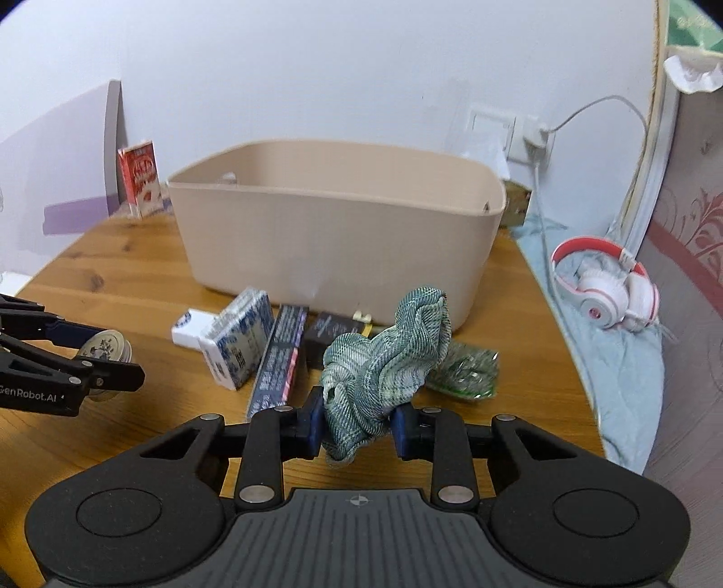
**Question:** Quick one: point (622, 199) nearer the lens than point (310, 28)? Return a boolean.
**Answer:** False

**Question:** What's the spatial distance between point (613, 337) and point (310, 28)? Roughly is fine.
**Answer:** 73 cm.

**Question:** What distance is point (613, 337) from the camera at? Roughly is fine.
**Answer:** 40 cm.

